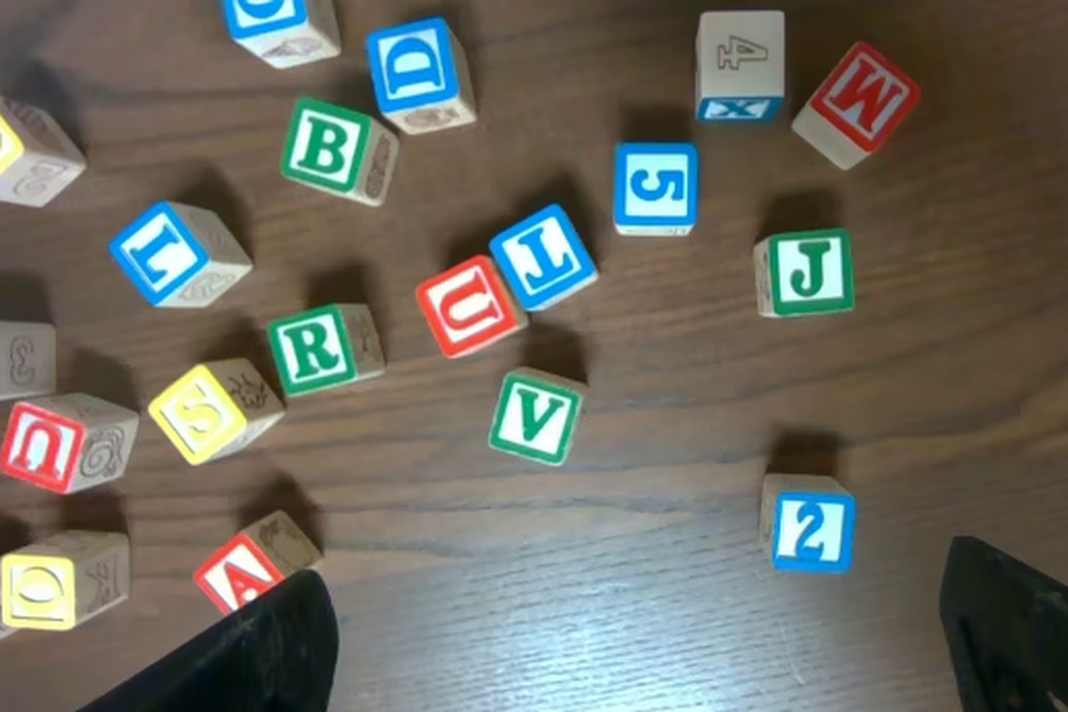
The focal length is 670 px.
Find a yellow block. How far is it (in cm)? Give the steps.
Pixel: (197, 414)
Opposite edges: (174, 385), (222, 447)
Size in the image = sqrt((222 - 174)**2 + (447 - 385)**2) = 78 px
Actual size ~ 3.0 cm
Distance from the camera = focal length * actual size / size in the image = 670 * 3.0 / 78 = 25.8 cm
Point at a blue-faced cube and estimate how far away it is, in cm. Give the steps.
Pixel: (657, 174)
Opposite edges: (657, 143), (657, 234)
Size in the image = 234 - 143 = 91 px
Actual size ~ 3.3 cm
Distance from the camera = focal length * actual size / size in the image = 670 * 3.3 / 91 = 24.3 cm
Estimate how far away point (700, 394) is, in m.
0.281
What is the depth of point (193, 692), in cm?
6.6
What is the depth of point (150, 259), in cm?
25.5
